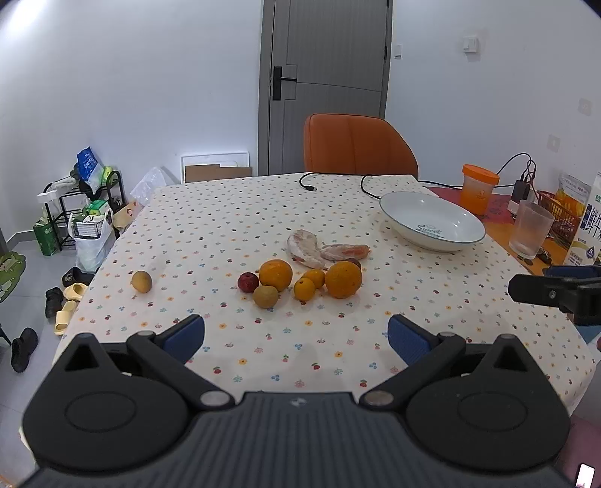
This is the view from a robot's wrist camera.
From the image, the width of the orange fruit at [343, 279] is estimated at 1.7 in.
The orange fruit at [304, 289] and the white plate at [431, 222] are 13.5 in apart.
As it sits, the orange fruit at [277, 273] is 1.3 in tall.
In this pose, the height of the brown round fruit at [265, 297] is 0.8 in.
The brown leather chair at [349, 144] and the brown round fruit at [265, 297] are 29.4 in apart.
